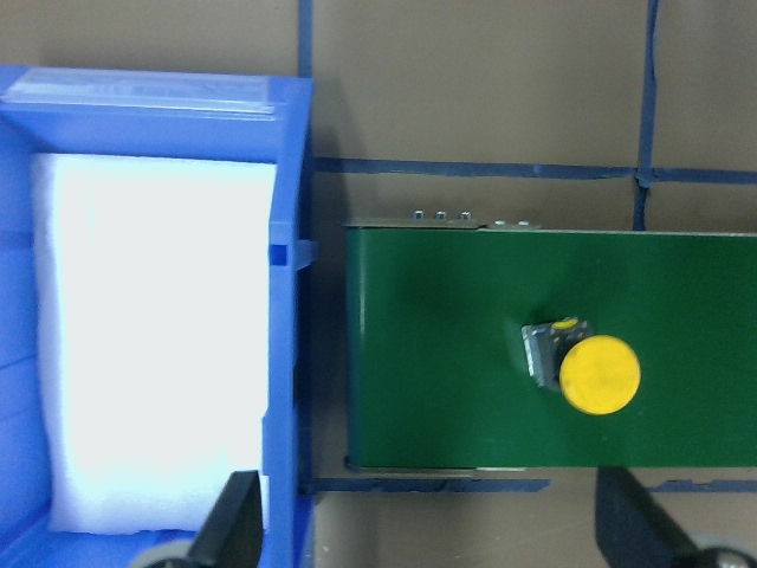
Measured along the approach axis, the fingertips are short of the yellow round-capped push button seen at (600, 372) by 119 millimeters.
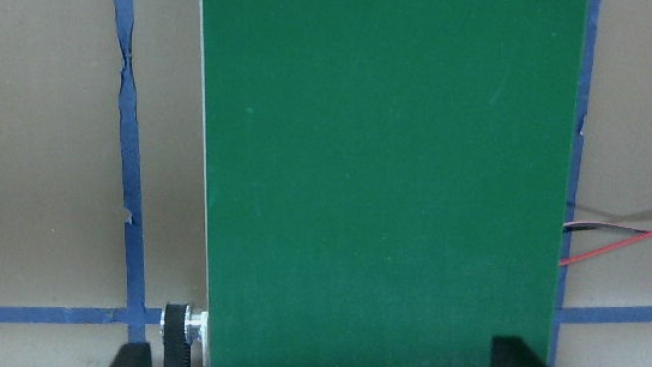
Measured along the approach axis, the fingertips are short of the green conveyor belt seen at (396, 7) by 67 millimeters.
